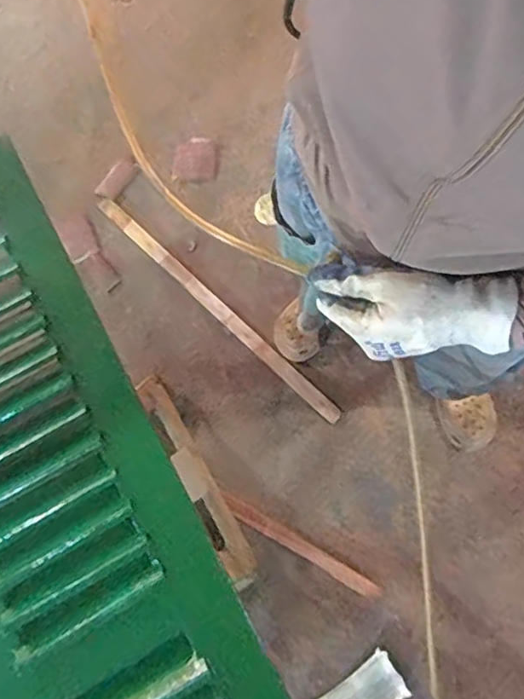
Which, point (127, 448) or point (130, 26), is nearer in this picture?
point (127, 448)

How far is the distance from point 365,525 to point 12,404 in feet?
2.786

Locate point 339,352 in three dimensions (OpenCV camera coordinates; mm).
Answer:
(180, 3, 1355)

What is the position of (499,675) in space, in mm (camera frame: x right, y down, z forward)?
(482, 651, 1234)

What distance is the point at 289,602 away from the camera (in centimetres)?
123.4

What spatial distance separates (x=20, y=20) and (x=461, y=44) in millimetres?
1727

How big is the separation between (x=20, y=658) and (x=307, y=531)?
0.716 meters

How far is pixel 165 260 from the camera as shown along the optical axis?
144.6cm

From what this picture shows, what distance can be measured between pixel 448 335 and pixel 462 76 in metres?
0.249

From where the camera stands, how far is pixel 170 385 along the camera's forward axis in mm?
1359

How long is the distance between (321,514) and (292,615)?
0.198 m

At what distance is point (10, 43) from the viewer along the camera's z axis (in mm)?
1550

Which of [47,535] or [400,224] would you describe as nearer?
[400,224]

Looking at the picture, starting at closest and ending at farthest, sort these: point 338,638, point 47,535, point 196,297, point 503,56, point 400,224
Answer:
point 503,56, point 400,224, point 47,535, point 338,638, point 196,297

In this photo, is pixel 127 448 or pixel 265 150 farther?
pixel 265 150

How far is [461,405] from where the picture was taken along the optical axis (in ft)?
4.090

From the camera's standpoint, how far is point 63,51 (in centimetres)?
156.6

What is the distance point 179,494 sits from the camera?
0.686m

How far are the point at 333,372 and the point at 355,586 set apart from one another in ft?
1.454

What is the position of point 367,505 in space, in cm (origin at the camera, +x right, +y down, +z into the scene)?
(23.2, 33.3, 131.3)

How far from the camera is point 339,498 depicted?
51.34 inches

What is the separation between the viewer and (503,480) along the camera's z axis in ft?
4.267

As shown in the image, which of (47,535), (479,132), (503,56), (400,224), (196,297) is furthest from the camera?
(196,297)
